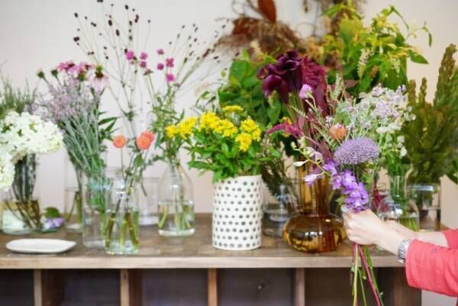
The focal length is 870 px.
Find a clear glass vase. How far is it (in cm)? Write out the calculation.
Pixel: (175, 202)
Edge pixels: (174, 160), (176, 236)
Span in pixels = √((176 - 174)² + (236 - 160)²) = 76 px
True span ≈ 21.6 cm
Distance from the camera = focal length × true span / span in pixels = 870 × 21.6 / 76 = 247.3 cm
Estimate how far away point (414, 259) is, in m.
1.92
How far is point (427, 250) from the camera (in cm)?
190.9
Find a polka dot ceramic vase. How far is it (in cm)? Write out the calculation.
Pixel: (237, 214)
Edge pixels: (233, 250), (240, 176)
Span in pixels = √((240 - 233)² + (250 - 176)²) = 74 px
True span ≈ 19.5 cm
Distance from the camera = focal length × true span / span in pixels = 870 × 19.5 / 74 = 229.3 cm
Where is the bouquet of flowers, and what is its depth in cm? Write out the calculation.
Pixel: (341, 137)
Edge pixels: (293, 53), (380, 302)
Span in pixels = √((380 - 293)² + (302 - 53)²) = 264 px
True span ≈ 59.4 cm
Distance from the camera = focal length × true span / span in pixels = 870 × 59.4 / 264 = 195.8 cm
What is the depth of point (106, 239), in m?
2.28
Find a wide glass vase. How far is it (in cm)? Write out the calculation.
Pixel: (314, 219)
Edge pixels: (308, 167), (315, 252)
Span in pixels = √((315 - 308)² + (252 - 167)²) = 85 px
True span ≈ 22.3 cm
Distance from the camera = focal length × true span / span in pixels = 870 × 22.3 / 85 = 228.2 cm
